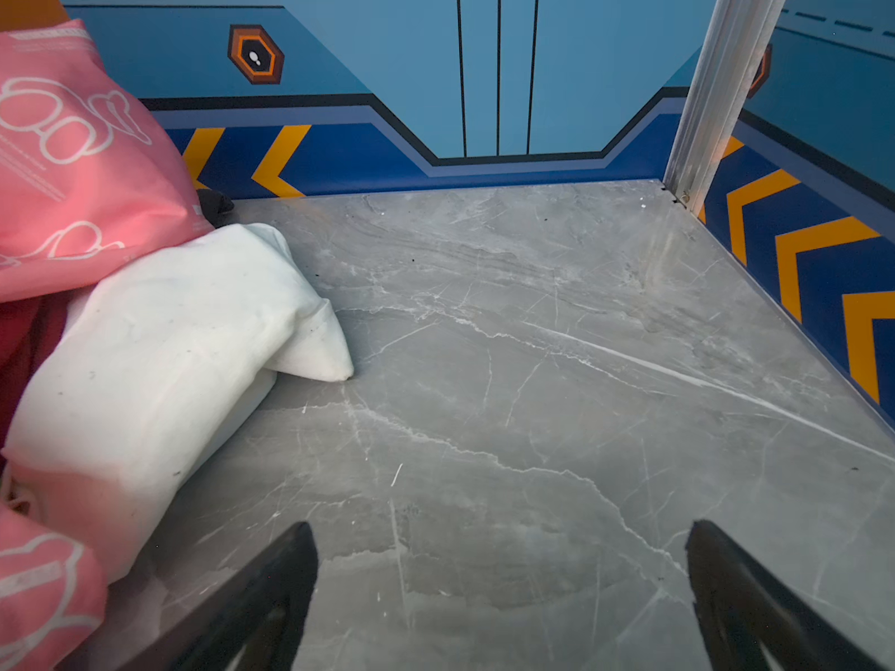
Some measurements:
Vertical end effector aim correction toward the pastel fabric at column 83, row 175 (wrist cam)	up
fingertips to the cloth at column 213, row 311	left: 14.1 centimeters, up: 0.9 centimeters, forward: 11.0 centimeters
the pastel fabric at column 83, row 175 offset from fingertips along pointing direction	15.1 centimeters
